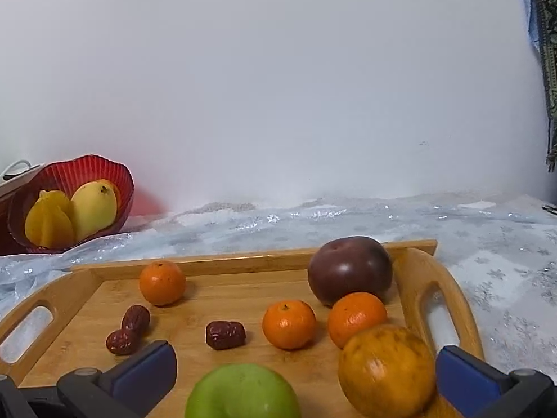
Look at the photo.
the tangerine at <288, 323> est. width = 37 millimetres.
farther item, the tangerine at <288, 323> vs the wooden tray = The wooden tray.
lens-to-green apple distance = 174 millimetres.
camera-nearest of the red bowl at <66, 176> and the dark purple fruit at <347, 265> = The dark purple fruit.
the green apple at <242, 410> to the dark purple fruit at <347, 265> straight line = 157 millimetres.
